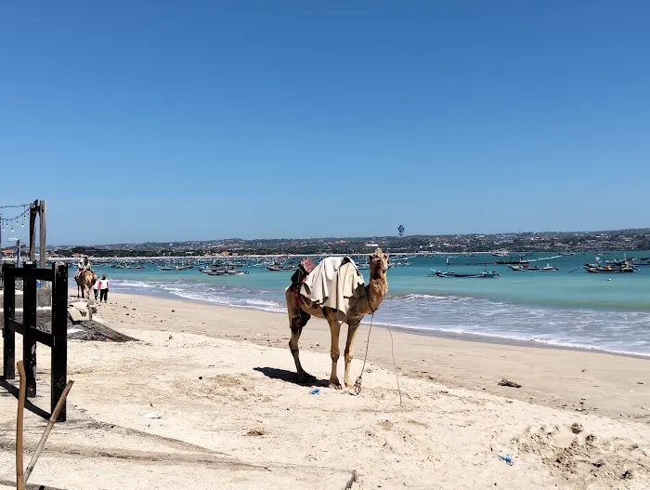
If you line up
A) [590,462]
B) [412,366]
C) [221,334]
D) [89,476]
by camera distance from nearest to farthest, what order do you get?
[89,476] < [590,462] < [412,366] < [221,334]

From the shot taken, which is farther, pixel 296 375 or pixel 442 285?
pixel 442 285

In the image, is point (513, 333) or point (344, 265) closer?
point (344, 265)

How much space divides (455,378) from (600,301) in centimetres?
2128

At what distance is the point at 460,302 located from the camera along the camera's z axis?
29312 millimetres

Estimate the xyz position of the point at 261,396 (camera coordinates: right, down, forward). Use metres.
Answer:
(-0.82, 1.95, 7.62)

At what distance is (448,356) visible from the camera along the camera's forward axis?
12891 millimetres

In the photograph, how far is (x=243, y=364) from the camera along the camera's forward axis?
9.80 metres

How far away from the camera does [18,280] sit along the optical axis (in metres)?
16.3

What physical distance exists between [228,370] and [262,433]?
134 inches

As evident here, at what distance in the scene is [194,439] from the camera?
5402 millimetres

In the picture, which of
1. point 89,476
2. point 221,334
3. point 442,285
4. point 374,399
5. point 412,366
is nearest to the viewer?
point 89,476

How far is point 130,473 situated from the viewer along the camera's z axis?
404 cm

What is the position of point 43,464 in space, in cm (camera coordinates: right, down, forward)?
(-193, 150, 404)

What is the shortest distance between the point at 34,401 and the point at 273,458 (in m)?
2.65

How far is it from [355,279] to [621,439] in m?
3.73

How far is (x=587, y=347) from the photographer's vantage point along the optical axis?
14.8 m

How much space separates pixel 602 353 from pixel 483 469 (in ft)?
32.1

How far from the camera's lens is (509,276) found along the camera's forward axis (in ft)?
205

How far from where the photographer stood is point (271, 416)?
6.66 meters

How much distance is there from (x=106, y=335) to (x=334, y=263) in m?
5.58

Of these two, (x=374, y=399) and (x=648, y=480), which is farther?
(x=374, y=399)

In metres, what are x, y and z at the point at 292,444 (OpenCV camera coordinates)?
(-0.30, 1.89, 5.59)
